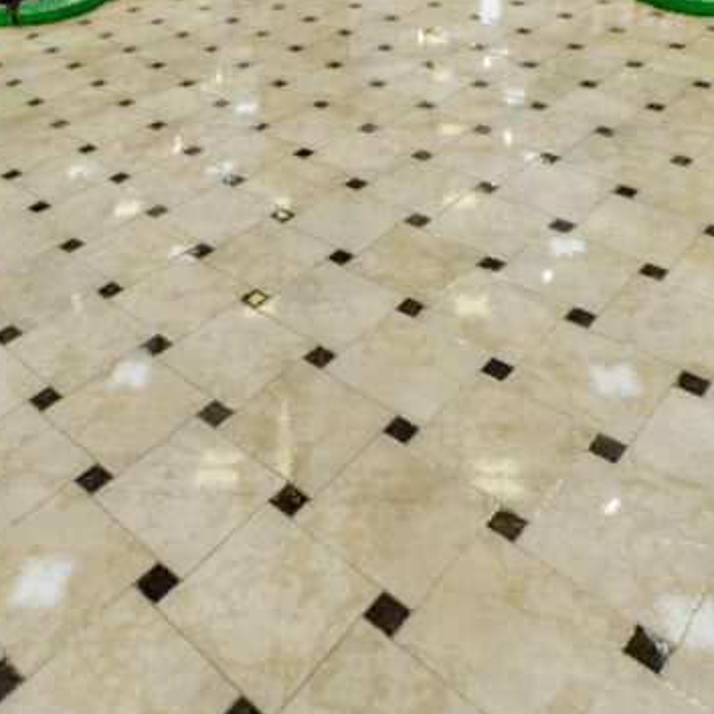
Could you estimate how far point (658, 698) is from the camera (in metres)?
1.53

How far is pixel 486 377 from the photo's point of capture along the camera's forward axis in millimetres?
2290

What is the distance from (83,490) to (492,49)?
4005mm

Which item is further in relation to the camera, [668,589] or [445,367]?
[445,367]

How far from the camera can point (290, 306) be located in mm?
2574

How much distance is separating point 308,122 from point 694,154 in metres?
2.02

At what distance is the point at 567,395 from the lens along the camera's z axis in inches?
87.8

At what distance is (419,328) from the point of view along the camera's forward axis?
2.47 m

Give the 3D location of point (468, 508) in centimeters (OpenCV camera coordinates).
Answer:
(31, 44, 190)

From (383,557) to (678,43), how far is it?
427 cm

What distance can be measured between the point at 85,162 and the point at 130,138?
13.2 inches

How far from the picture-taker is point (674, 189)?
3190mm

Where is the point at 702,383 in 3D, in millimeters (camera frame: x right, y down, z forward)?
(1138, 94, 2274)

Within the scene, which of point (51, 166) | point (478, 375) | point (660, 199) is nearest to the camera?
point (478, 375)

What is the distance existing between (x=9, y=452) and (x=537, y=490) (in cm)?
168

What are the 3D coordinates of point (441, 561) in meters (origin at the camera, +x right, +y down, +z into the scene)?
(0.22, 0.56, 1.77)

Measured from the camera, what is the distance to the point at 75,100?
411 cm

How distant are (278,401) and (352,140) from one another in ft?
6.43

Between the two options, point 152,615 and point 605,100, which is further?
point 605,100

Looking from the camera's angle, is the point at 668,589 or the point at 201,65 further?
the point at 201,65

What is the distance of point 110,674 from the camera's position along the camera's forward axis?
1526mm

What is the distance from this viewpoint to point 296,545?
180 cm

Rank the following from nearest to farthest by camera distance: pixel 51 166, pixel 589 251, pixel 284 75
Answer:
pixel 589 251 < pixel 51 166 < pixel 284 75
